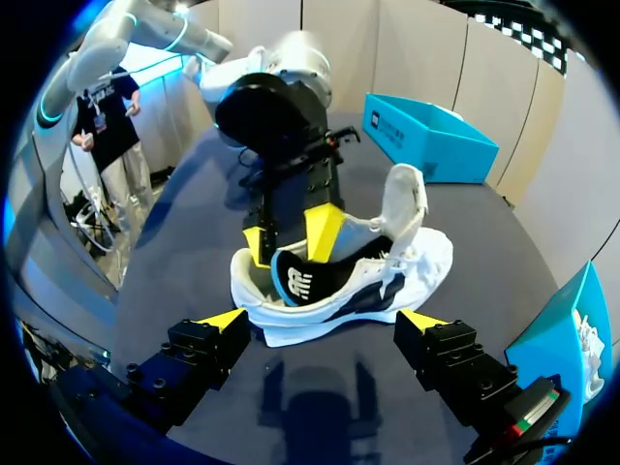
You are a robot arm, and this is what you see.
[request] Pixel (x=388, y=98) to pixel (x=390, y=120), how far in mm? Digits only.
[reply] 222
[request] Estimate how far from the lens pixel (x=304, y=128) is. I need it in mm. Digits only.
[reply] 158
[request] Tell me how far into the scene pixel (x=388, y=98) sits, measured from the camera. I need it in mm. Digits only.
[reply] 576
